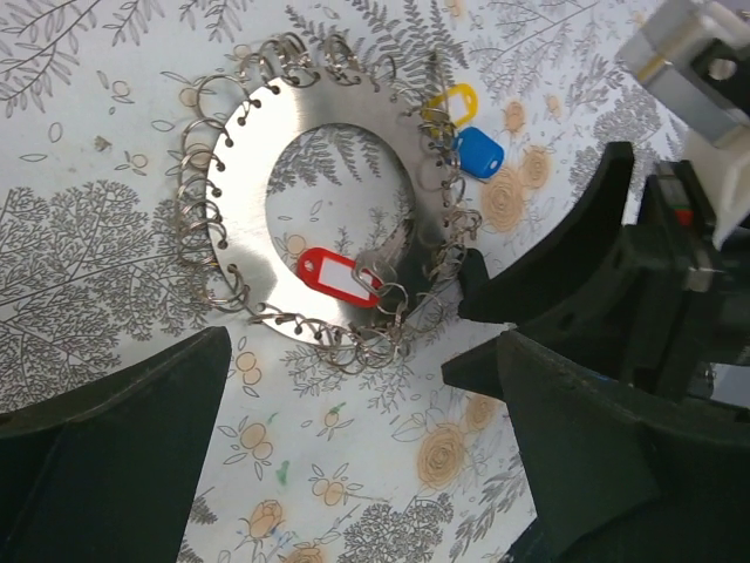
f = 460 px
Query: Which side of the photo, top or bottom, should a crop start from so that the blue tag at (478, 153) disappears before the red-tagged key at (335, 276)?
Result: top
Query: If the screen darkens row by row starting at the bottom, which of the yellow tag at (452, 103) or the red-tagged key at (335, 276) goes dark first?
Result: the red-tagged key
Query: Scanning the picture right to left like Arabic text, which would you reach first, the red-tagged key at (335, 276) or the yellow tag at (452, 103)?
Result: the yellow tag
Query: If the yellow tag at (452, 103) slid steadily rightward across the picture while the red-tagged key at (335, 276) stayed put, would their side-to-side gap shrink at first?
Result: no
